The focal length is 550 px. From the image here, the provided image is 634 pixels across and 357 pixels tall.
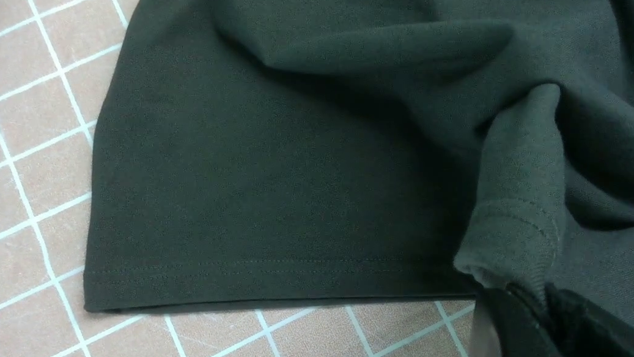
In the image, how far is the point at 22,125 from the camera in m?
0.338

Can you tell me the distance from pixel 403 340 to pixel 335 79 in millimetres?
155

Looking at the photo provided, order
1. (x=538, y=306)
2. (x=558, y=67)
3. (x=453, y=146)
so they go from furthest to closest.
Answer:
(x=453, y=146) > (x=558, y=67) > (x=538, y=306)

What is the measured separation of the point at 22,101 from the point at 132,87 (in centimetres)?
7.0

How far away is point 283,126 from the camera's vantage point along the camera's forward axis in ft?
1.087

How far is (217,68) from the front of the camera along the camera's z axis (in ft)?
1.109

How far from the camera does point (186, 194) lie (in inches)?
12.69

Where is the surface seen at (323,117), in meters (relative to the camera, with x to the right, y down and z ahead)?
(0.004, -0.036, 0.332)

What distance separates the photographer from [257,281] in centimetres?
31.3

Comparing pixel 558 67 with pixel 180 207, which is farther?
pixel 180 207

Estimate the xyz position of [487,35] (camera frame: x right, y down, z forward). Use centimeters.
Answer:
(8.1, -6.8, 26.6)

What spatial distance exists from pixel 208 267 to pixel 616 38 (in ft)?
0.876

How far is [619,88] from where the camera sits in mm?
316

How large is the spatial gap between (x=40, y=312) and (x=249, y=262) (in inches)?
4.80

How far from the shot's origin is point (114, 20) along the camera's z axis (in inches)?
13.91

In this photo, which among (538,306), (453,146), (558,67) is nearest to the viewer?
(538,306)

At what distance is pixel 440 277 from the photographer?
31.1cm

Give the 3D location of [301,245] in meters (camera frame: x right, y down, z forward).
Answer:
(-0.009, 0.039, 0.317)

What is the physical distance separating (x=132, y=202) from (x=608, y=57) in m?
0.283

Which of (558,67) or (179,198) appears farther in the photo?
(179,198)

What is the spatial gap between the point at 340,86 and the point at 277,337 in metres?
0.150

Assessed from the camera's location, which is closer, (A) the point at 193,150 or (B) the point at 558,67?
(B) the point at 558,67

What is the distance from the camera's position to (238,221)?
32.0cm
